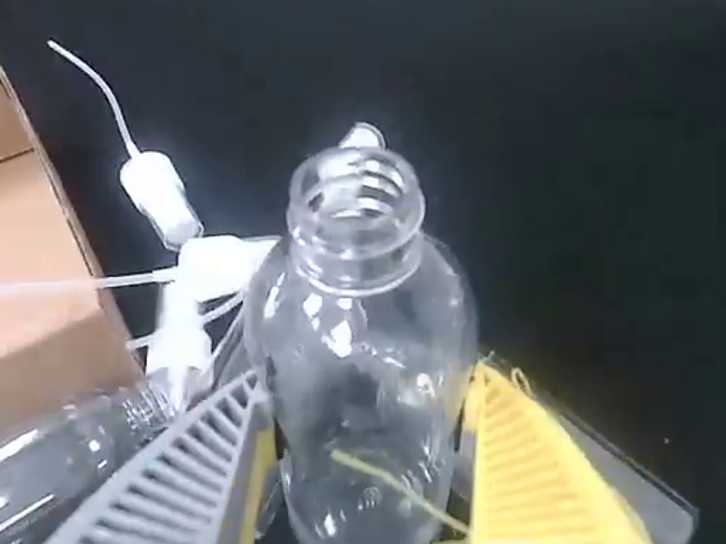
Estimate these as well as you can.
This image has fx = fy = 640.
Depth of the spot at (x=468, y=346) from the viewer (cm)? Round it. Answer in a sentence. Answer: Relative to the camera, the spot at (x=468, y=346) sits at a depth of 11cm.
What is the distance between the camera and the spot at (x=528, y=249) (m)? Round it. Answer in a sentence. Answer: The spot at (x=528, y=249) lies at roughly 0.31m from the camera.
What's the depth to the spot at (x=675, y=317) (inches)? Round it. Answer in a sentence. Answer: Looking through the camera, the spot at (x=675, y=317) is about 11in away.
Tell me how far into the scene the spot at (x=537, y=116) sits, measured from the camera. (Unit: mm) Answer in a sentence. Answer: The z-distance from the camera to the spot at (x=537, y=116) is 380mm.
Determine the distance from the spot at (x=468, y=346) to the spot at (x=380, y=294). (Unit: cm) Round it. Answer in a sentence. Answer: Measured point to point, the spot at (x=468, y=346) and the spot at (x=380, y=294) are 2cm apart.
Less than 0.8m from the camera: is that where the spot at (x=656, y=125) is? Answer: Yes
